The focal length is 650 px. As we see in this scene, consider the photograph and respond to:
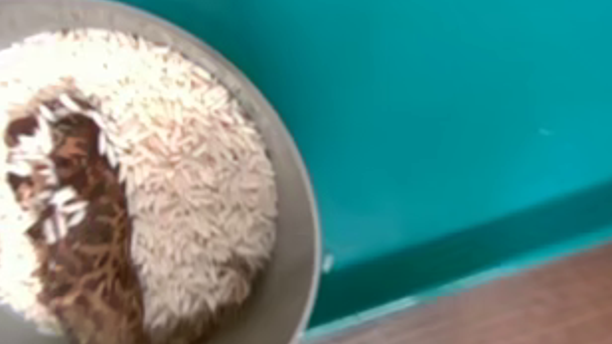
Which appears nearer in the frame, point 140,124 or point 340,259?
point 140,124

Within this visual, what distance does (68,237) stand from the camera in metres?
0.189

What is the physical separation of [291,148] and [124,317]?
70mm

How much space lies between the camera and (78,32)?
7.26 inches

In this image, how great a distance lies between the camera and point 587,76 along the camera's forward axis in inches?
7.99

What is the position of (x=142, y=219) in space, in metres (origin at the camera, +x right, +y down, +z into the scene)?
(-0.047, 0.014, 0.191)

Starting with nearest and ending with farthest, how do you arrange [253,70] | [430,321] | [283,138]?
[283,138]
[253,70]
[430,321]

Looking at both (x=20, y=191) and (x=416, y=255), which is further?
(x=416, y=255)

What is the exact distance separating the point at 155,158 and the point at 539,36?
0.122 meters

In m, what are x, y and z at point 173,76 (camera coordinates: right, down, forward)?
(-0.036, -0.026, 0.186)

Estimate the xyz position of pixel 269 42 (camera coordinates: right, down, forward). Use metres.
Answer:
(-0.010, -0.038, 0.196)

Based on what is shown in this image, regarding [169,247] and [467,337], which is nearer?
[169,247]

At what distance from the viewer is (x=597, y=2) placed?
197 mm

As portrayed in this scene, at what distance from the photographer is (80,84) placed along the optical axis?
0.187 metres

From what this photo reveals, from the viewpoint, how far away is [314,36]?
0.643 ft

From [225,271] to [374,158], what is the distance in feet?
0.192

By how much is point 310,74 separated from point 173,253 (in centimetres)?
6.7

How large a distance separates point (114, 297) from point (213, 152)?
0.166ft

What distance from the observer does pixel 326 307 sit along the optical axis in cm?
21.0

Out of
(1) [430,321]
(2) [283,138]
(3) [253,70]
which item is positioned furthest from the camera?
(1) [430,321]

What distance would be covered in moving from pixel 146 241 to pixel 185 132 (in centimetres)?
3.4

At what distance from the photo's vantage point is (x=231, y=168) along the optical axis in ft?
0.626

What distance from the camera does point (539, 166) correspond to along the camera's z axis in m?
0.210
